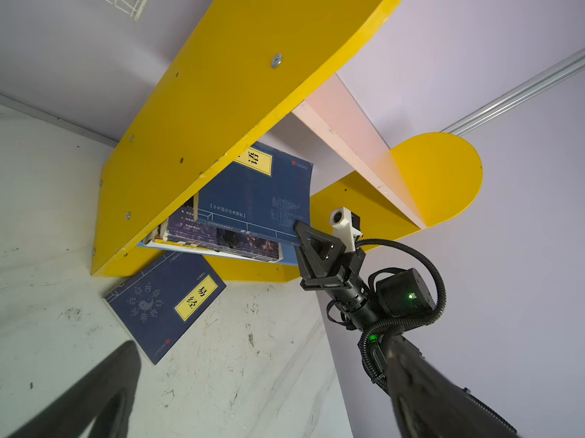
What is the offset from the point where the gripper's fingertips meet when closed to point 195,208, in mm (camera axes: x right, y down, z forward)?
(-104, -61, 186)

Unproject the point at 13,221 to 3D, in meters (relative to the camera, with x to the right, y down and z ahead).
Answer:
(-0.395, 0.004, 0.307)

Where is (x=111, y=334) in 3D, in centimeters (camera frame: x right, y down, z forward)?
(-28.0, 16.7, 35.4)

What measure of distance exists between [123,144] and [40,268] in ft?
0.684

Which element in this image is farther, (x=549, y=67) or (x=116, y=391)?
(x=549, y=67)

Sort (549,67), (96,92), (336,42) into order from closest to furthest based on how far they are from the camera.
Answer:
1. (336,42)
2. (96,92)
3. (549,67)

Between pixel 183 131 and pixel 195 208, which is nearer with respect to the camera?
pixel 183 131

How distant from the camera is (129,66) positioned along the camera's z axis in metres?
0.391

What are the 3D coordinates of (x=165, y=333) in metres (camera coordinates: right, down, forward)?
(-0.220, 0.185, 0.407)

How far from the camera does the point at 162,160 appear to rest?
0.900ft

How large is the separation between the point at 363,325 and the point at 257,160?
0.953 feet

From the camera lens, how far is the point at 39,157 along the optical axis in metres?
0.360

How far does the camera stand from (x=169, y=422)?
375 millimetres

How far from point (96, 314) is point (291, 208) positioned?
332 millimetres

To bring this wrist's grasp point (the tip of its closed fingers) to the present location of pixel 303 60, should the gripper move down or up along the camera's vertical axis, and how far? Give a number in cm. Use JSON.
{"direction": "up", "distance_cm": 15.0}

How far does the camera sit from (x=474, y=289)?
70.3 cm

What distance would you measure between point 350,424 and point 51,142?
1029mm

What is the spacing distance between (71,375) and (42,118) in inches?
15.91

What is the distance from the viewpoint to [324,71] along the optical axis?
0.162 meters

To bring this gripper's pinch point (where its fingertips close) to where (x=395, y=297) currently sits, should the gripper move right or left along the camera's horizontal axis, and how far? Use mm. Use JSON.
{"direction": "right", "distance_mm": 157}

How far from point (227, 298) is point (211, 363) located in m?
0.129

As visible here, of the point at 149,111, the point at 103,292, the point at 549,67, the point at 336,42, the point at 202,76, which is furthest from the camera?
the point at 549,67

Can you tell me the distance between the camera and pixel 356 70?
1.724 feet

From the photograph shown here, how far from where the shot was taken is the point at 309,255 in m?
0.369

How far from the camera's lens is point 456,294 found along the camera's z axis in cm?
72.2

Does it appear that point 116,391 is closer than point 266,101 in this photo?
Yes

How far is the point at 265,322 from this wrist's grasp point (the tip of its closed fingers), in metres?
0.574
